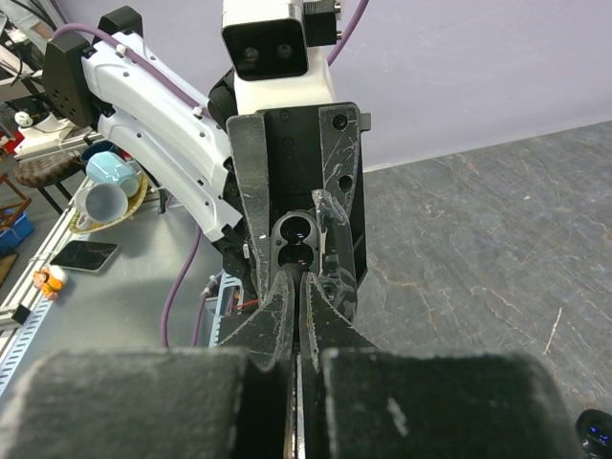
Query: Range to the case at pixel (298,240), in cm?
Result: 18.4 centimetres
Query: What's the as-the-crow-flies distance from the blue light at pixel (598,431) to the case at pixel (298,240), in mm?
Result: 363 millimetres
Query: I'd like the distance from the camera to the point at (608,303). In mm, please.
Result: 439 millimetres
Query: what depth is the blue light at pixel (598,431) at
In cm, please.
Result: 34.2 centimetres
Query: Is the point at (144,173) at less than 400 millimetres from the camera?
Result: No
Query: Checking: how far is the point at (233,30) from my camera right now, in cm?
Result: 18.1 centimetres
